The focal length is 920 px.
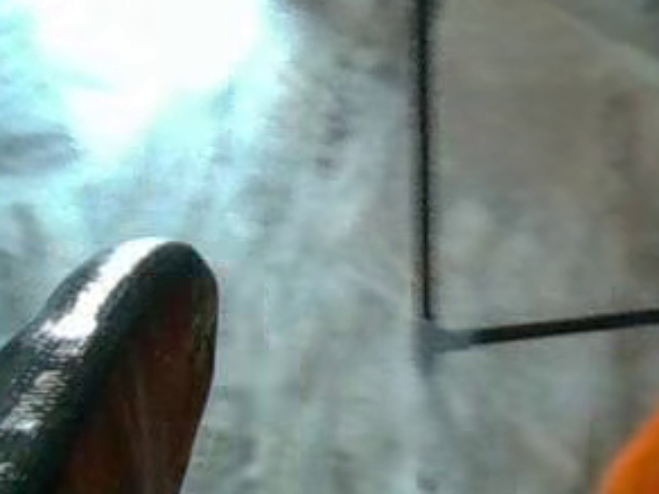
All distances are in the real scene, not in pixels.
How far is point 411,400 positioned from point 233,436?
0.175 metres

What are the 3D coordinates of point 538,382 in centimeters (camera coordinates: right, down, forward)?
(21.4, 13.9, 91.7)

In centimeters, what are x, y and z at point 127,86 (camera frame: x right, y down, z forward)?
(-25.3, -20.4, 121.6)

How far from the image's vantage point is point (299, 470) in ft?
2.843

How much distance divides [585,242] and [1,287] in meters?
0.636

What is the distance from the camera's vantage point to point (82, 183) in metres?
1.104

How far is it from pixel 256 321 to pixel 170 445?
2.905ft

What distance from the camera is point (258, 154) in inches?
44.66

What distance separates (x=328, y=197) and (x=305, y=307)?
162mm

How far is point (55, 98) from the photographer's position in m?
1.202

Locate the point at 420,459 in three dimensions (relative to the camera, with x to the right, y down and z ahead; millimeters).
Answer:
(89, 202, 869)

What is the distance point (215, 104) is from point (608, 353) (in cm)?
58.3

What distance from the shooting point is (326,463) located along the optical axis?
86.9 centimetres

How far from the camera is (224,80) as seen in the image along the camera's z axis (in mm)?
1227

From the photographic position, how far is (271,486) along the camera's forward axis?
858 mm

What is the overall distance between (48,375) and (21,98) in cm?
120.0

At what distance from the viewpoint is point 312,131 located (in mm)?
1161

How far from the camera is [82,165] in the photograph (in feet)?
3.686
